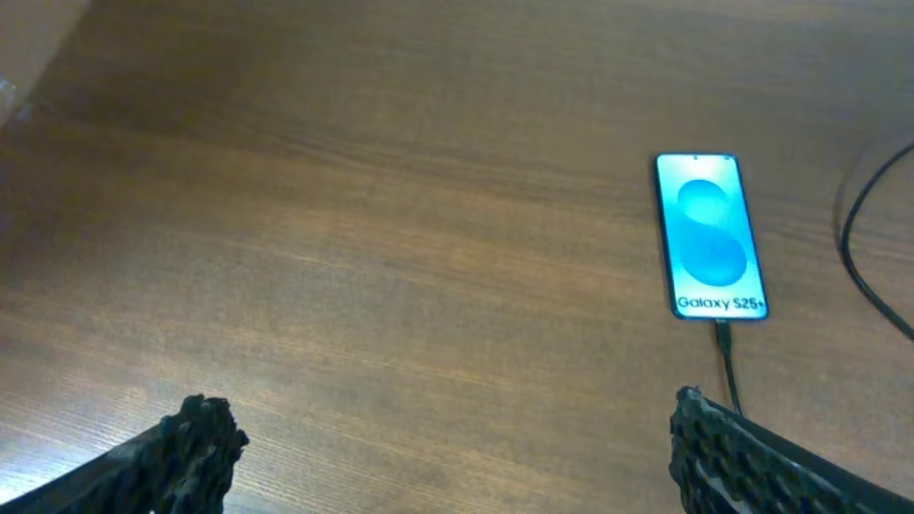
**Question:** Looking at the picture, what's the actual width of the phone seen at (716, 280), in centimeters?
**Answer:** 7.8 centimeters wide.

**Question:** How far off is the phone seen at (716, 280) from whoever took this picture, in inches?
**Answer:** Its depth is about 15.2 inches.

